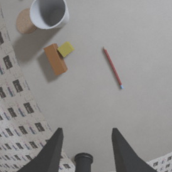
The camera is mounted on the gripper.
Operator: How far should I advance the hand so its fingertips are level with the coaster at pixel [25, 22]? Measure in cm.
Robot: Roughly 28.9 cm ahead of the tips.
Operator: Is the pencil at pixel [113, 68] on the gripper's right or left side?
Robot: Pretty sure it's right.
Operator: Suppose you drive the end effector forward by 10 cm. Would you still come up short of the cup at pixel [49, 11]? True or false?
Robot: True.
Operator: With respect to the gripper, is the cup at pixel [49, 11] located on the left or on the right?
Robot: Looks like left.
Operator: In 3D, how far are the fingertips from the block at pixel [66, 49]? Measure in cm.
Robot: It's 26.1 cm.
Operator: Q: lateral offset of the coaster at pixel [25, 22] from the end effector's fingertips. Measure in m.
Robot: Roughly 0.197 m left.
